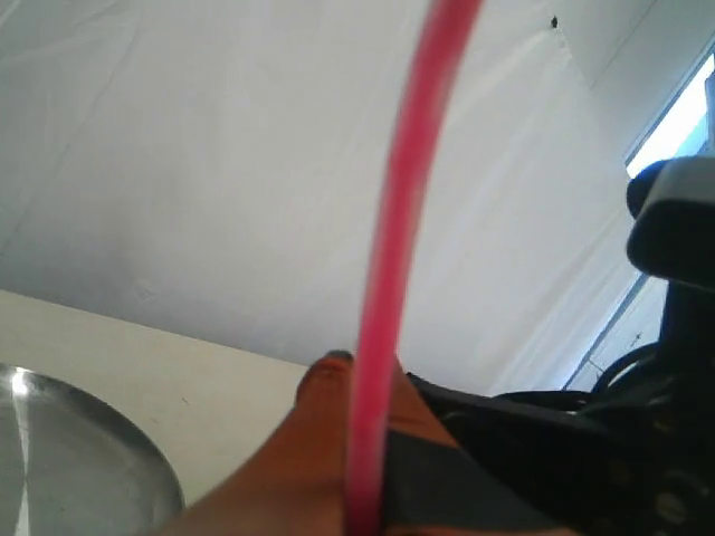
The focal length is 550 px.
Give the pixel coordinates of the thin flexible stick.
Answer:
(384, 246)

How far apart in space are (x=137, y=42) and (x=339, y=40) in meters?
0.262

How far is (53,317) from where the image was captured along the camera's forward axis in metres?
0.648

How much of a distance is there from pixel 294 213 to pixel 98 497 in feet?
1.697

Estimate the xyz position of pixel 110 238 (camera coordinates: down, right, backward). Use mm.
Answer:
(-6, -330, -745)

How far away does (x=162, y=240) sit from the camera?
778 mm

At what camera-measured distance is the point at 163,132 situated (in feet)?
2.373

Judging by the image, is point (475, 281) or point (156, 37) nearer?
point (156, 37)

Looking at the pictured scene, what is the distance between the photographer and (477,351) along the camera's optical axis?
1114mm

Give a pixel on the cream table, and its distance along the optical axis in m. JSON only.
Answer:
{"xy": [212, 379], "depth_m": 0.699}

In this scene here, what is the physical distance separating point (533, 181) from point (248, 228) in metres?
0.535

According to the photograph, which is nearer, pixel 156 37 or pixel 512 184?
pixel 156 37

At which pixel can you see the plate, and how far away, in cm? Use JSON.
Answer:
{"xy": [78, 457], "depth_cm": 41.6}

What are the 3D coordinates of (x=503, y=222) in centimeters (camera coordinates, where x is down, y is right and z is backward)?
(-3.8, 27.2, -101.4)

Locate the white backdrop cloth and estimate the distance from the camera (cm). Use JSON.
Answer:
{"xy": [225, 168], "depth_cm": 77.4}

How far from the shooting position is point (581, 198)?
1118 millimetres

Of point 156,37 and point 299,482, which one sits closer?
point 299,482

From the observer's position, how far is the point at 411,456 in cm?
7.7

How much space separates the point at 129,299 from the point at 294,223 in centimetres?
26.2

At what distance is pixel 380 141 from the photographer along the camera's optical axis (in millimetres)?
858

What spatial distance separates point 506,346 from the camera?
1.158 meters
